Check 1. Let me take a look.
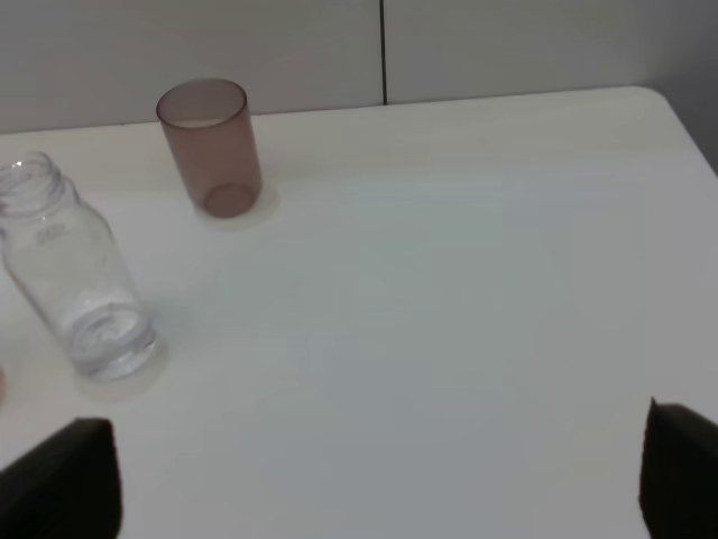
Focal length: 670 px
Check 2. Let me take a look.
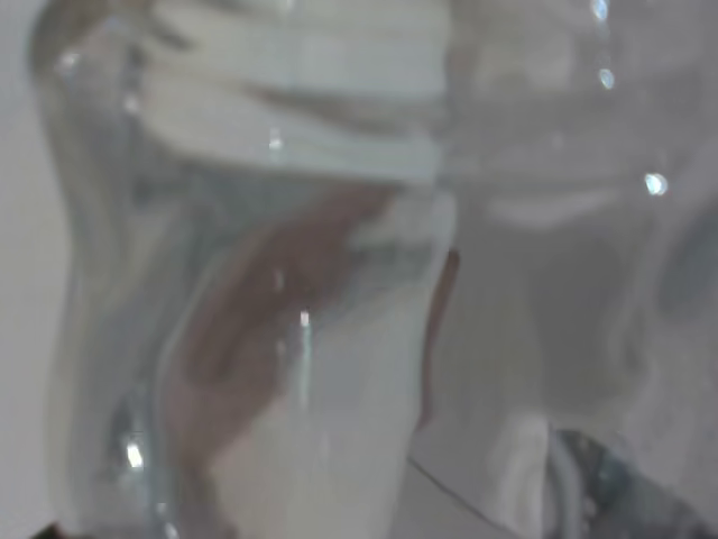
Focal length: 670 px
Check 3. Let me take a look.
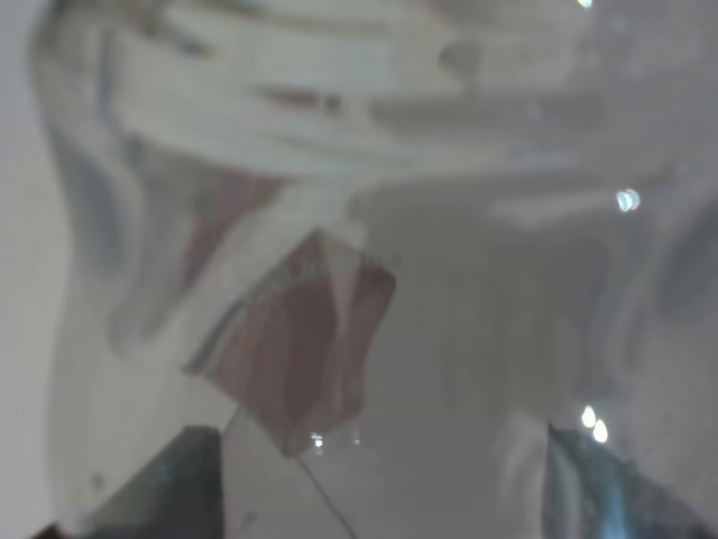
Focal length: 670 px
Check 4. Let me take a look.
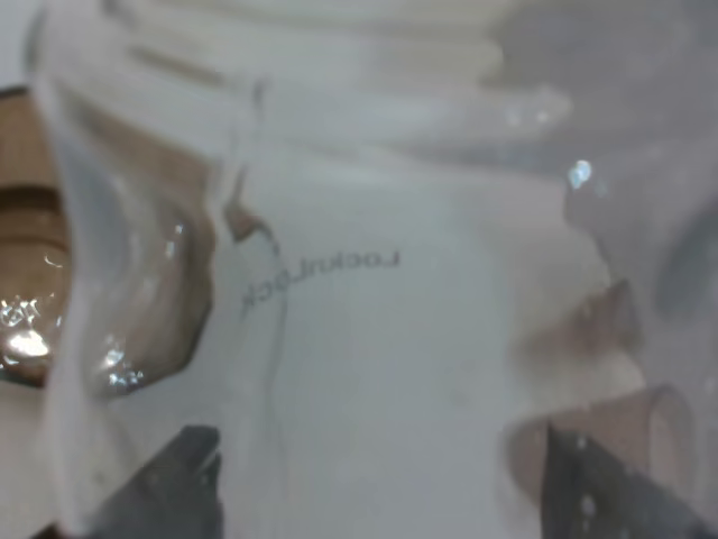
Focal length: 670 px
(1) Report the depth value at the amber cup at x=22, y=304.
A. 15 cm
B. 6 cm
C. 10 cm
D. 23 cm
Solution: D
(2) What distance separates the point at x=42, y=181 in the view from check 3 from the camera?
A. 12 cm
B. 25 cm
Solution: B
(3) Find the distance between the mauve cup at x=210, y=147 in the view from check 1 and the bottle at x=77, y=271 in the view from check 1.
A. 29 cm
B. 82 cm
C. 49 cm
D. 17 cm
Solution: D
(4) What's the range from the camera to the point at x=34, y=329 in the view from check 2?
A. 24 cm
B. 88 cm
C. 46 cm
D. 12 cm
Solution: A
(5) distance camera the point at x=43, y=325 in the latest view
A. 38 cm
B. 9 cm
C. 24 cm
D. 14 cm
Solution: C
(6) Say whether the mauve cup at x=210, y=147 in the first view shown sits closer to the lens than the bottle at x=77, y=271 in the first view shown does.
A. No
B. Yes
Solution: A
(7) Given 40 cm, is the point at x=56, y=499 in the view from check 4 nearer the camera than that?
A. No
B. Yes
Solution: B
